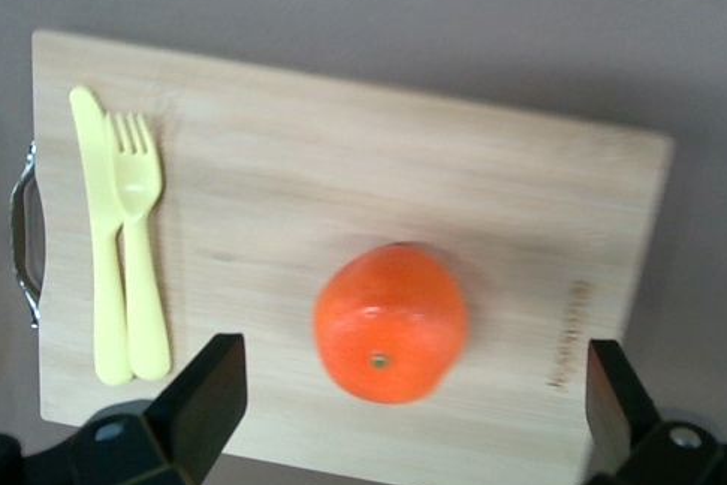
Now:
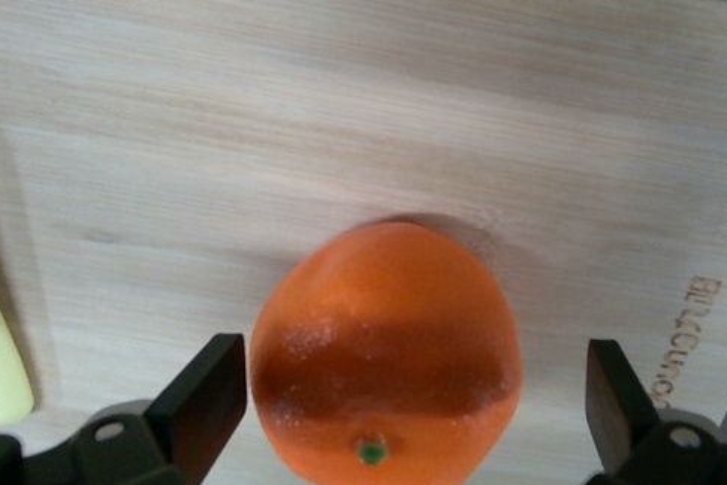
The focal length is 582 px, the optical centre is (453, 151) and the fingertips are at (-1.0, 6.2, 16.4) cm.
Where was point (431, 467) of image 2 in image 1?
[412, 375]
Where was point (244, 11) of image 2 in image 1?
[314, 129]
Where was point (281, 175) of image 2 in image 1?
[330, 219]
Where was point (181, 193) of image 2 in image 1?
[272, 230]
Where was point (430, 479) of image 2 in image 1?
[412, 384]
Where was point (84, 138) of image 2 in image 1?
[221, 198]
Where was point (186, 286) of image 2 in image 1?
[270, 288]
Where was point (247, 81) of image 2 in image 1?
[313, 166]
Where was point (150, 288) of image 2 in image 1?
[248, 289]
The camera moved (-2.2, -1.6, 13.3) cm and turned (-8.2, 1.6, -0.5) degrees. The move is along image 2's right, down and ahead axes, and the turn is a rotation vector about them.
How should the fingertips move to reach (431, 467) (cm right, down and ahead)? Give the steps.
Same point in image 1: (412, 375)
Lens distortion: small
With the camera's turn undone = (412, 375) rotated by (8.2, -1.6, 0.5) degrees = (396, 284)
Parallax in y = 284 - 467 = -183 px
Pixels from centre = 284 - 151 = 133 px
Depth = (focal length * move down - pixels from centre * move ahead) / parallax = (582 * (-1.6) - 133 * 13.3) / (-183) = (-931.2 - 1768.9) / (-183) = -2700.1 / (-183) = 14.8 cm
Right of the camera = (x - centre x) * depth / focal length = (431 - 453) * 14.8 / 582 = -0.6 cm
Down from the camera = (y - centre y) * depth / focal length = (467 - 151) * 14.8 / 582 = 8.0 cm
From the fingertips = (right, down, depth) - fingertips = (-0.6, 8.0, 14.8) - (-1.0, 6.2, 16.4) = (0.4, 1.8, -1.6) cm
Would closing now pinch that exact spot? maybe
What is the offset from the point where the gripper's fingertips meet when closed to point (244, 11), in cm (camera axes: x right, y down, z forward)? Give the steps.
Same point in image 1: (314, 129)
Lens distortion: small
With the camera's turn undone = (314, 129) rotated by (8.2, -1.6, 0.5) degrees = (295, 43)
Parallax in x = 295 - 244 = 51 px
Pixels from centre = 295 - 453 = -158 px
Depth = (focal length * move right - pixels from centre * move ahead) / parallax = (582 * (-2.2) - (-158) * 13.3) / 51 = (-1280.4 - (-2101.4)) / 51 = 821 / 51 = 16.1 cm
Right of the camera = (x - centre x) * depth / focal length = (244 - 453) * 16.1 / 582 = -5.8 cm
Down from the camera = (y - centre y) * depth / focal length = (11 - 151) * 16.1 / 582 = -3.9 cm
From the fingertips = (right, down, depth) - fingertips = (-5.8, -3.9, 16.1) - (-1.0, 6.2, 16.4) = (-4.8, -10.1, -0.3) cm
Would closing now pinch that exact spot? no
